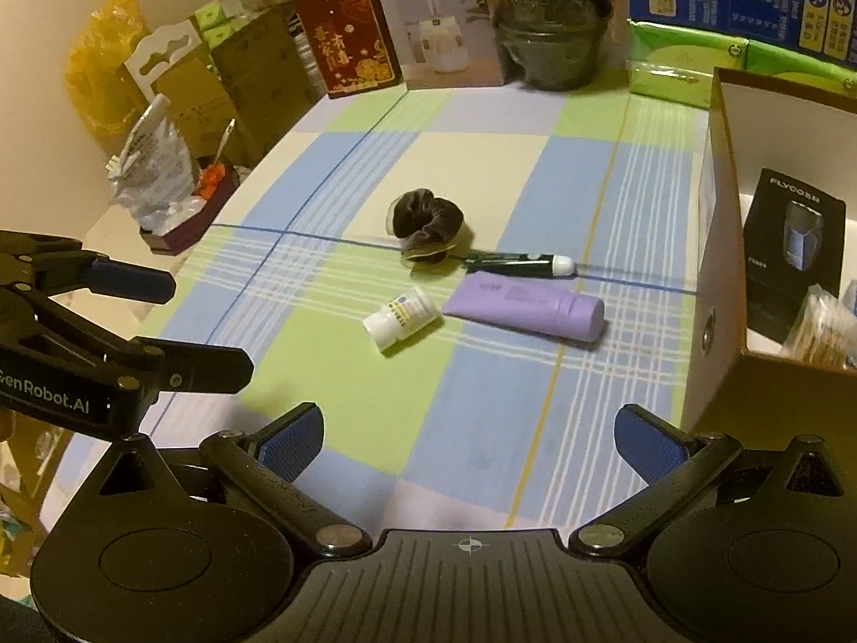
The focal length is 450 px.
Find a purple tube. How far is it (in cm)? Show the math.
Pixel: (515, 303)
Opposite edges: (520, 329), (529, 279)
Span in pixels = √((529 - 520)² + (329 - 279)²) = 51 px
Real span ≈ 3.4 cm
Depth = focal length · real span / span in pixels = 450 · 3.4 / 51 = 30.0 cm
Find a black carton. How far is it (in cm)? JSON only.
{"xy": [793, 233], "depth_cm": 24.4}
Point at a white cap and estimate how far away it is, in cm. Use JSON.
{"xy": [565, 265], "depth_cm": 31.6}
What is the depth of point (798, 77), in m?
0.32
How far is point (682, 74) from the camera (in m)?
0.40
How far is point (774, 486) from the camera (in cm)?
6.0
